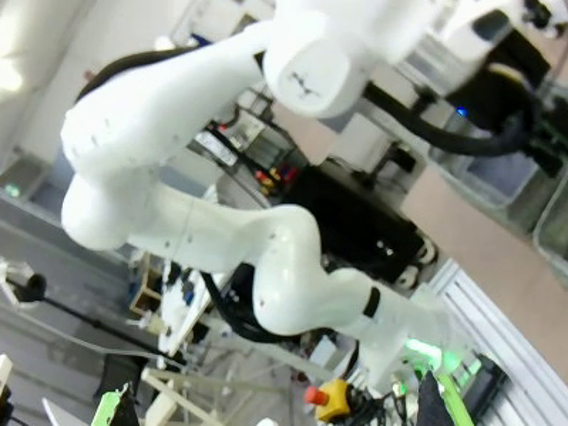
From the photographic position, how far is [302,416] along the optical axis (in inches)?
98.41

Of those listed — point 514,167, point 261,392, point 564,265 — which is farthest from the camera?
point 261,392

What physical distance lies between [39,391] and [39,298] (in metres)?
1.640

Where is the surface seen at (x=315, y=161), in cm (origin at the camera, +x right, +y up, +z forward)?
(12.0, 19.6, 199.0)

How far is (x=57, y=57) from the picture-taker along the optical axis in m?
5.546

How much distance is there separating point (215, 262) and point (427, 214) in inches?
16.53

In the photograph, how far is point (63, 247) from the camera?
15.767 feet

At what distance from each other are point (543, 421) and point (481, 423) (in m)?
0.123

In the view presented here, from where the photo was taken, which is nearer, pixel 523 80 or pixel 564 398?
pixel 523 80

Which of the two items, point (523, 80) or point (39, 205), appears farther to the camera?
point (39, 205)

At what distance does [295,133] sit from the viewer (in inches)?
91.68

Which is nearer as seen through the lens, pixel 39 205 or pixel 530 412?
pixel 530 412

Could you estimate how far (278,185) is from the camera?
204.7 centimetres

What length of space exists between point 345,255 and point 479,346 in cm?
129.3

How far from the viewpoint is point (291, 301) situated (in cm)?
78.9

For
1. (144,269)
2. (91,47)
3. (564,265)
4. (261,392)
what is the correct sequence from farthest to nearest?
(91,47) > (144,269) > (261,392) > (564,265)

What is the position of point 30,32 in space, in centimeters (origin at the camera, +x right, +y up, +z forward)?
(-215.6, 161.8, 399.8)

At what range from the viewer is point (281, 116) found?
8.834 feet

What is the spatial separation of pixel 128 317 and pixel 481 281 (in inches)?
171.18

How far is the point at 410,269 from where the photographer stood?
2.329 meters

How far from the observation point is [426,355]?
0.915 metres

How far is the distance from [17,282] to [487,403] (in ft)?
5.881

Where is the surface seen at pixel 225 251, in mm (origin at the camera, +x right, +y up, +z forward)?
(-89, -59, 798)
